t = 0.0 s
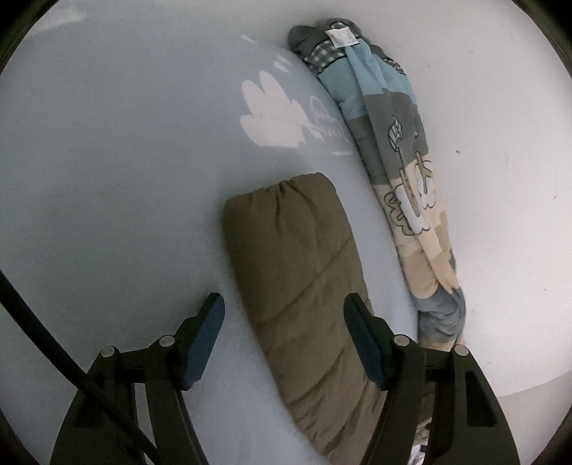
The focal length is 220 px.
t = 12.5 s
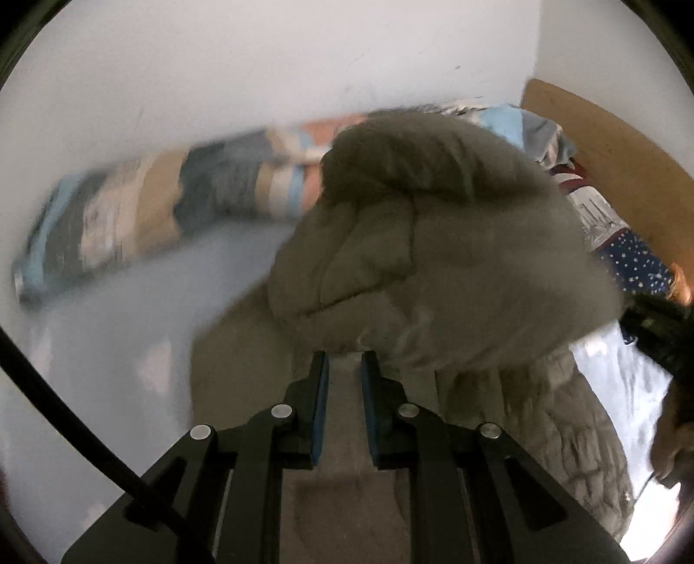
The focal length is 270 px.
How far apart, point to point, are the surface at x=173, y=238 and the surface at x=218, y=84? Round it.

The surface at x=173, y=238 and the surface at x=218, y=84 sit about 0.58 m from each other.

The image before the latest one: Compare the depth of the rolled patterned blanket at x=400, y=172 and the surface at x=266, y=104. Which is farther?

Depth comparison of the rolled patterned blanket at x=400, y=172 and the surface at x=266, y=104: the farther is the rolled patterned blanket at x=400, y=172.

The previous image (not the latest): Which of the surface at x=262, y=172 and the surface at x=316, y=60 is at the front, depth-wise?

Comparing the surface at x=262, y=172 with the surface at x=316, y=60, the nearer to the camera is the surface at x=262, y=172.

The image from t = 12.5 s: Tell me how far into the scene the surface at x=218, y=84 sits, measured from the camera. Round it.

Along the camera's viewing axis, the surface at x=218, y=84 is 0.60 m out.

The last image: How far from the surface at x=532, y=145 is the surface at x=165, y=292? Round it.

Going straight from the surface at x=165, y=292 to the surface at x=532, y=145 covers 0.91 m.

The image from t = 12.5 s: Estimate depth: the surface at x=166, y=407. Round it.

The estimated depth of the surface at x=166, y=407 from the camera is 0.27 m.

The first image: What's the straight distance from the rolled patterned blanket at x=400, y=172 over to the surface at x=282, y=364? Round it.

The distance separating the rolled patterned blanket at x=400, y=172 and the surface at x=282, y=364 is roughly 0.36 m.

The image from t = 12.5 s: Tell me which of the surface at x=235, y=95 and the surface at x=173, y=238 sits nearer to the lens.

Looking at the surface at x=235, y=95 and the surface at x=173, y=238, what sits nearer the lens is the surface at x=173, y=238.

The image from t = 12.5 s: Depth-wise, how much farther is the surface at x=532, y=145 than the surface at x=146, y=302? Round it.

The additional distance from the camera to the surface at x=532, y=145, beyond the surface at x=146, y=302, is 0.11 m.

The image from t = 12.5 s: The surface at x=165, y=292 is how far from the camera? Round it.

The distance from the camera to the surface at x=165, y=292 is 0.40 m.

